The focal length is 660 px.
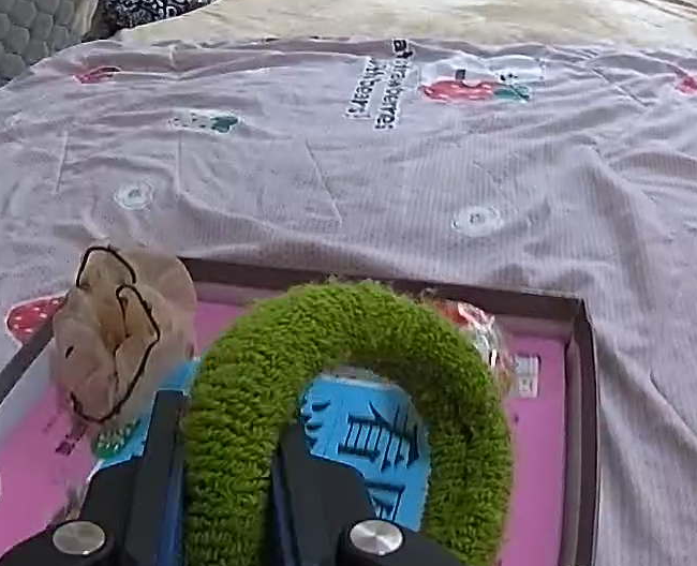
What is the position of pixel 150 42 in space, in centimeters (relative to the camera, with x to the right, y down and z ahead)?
(-30.4, -38.0, 95.4)

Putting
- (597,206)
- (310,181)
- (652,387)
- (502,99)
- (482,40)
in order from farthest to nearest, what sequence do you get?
(482,40) → (502,99) → (310,181) → (597,206) → (652,387)

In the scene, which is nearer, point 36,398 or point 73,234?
point 36,398

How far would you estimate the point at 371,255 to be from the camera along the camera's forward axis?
427mm

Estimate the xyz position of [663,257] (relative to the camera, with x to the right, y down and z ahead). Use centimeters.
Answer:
(21.4, -1.4, 40.9)

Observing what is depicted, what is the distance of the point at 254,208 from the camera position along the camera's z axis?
1.619ft

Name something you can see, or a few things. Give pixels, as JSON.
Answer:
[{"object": "green fuzzy ring", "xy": [465, 465]}]

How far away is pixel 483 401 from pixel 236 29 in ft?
3.164

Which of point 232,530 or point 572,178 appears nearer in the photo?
point 232,530

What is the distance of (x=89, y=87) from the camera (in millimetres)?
737

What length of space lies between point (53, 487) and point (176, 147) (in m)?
0.364

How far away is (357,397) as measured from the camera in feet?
1.140

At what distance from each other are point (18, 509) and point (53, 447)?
0.141 feet

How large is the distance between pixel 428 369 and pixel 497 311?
0.825 feet

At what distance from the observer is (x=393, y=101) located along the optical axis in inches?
25.50

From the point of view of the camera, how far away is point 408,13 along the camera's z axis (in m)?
0.984

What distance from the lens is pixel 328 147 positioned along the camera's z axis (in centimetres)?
55.6

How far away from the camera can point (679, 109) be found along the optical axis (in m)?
0.603
